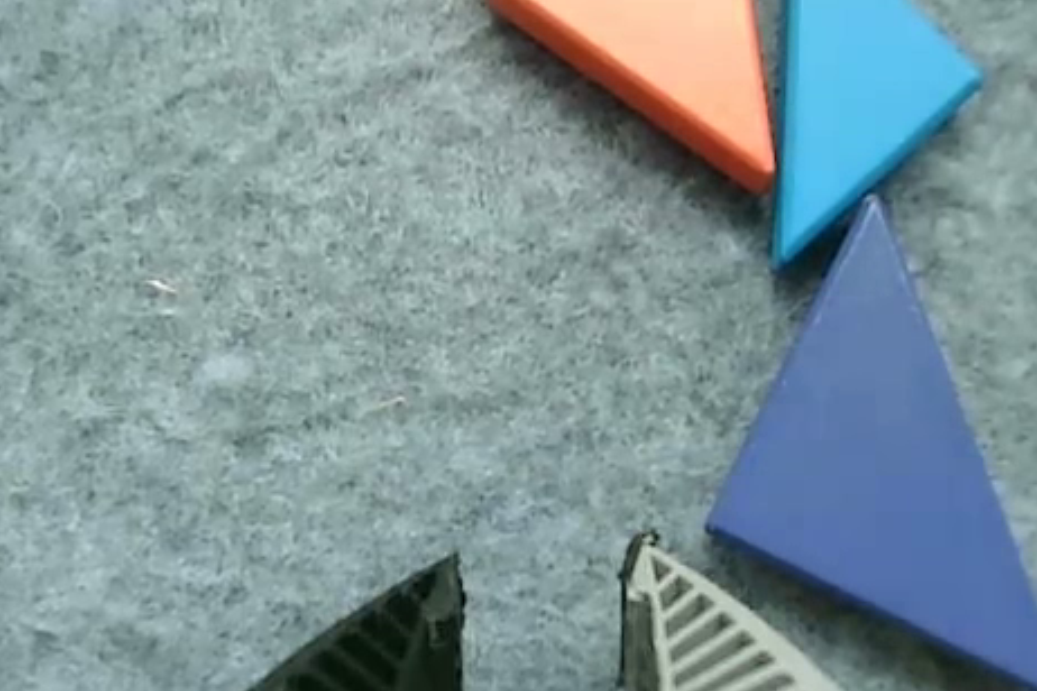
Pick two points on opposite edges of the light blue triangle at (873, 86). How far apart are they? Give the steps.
Actual span ~ 2.4 cm
Endpoints: (777, 84), (974, 90)
Span in the image = sqrt((974 - 777)**2 + (90 - 84)**2) = 197 px
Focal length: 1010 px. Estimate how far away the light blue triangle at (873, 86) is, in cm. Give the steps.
Distance = focal length * actual span / span in the image = 1010 * 2.4 / 197 = 12.3 cm
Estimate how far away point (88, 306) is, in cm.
15.1
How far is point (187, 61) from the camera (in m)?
0.15
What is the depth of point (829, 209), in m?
0.13
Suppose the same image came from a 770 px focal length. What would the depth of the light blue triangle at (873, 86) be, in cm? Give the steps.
Distance = focal length * actual span / span in the image = 770 * 2.4 / 197 = 9.4 cm
